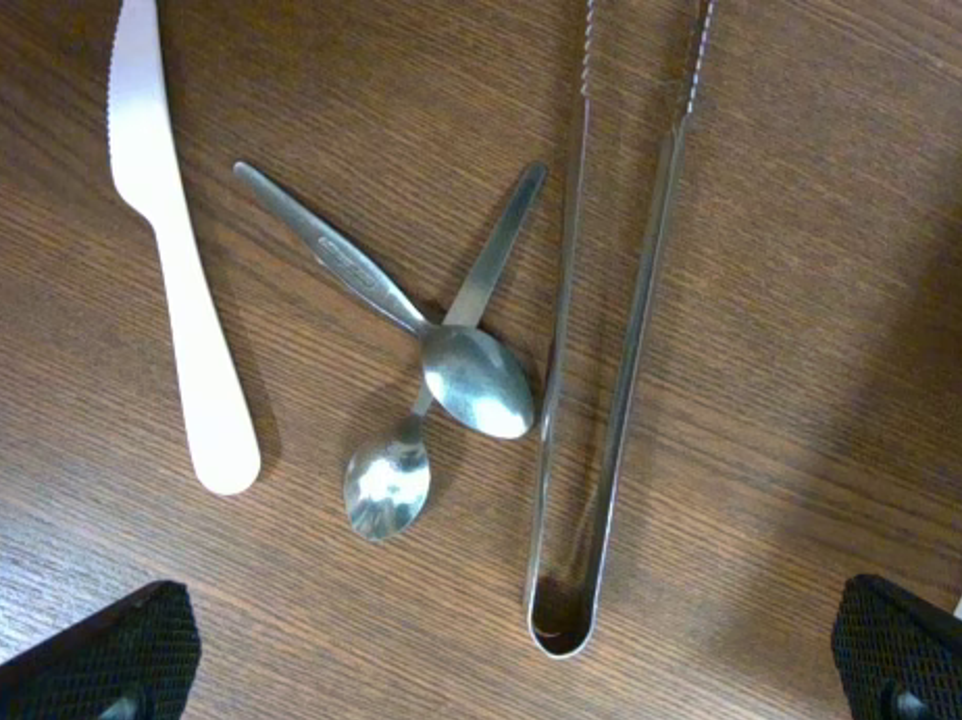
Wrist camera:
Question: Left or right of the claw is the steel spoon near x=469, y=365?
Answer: left

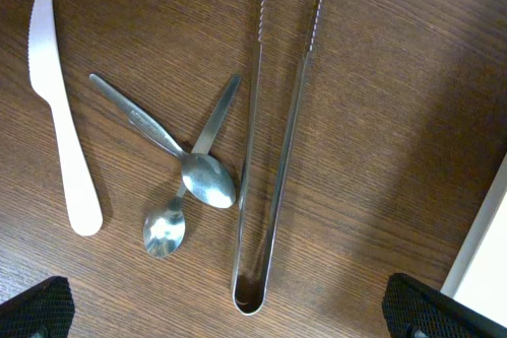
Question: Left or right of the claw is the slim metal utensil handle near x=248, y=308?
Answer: right

